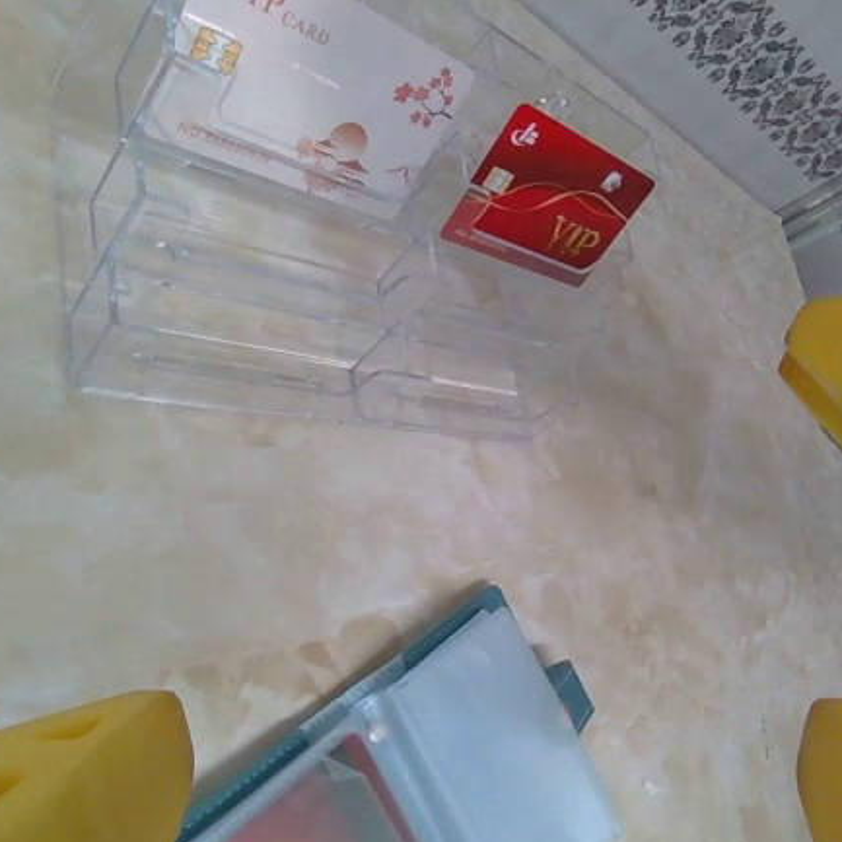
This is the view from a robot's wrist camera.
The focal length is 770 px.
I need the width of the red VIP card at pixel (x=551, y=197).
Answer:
5.3 cm.
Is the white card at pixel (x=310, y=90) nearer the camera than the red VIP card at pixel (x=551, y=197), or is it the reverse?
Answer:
The white card.
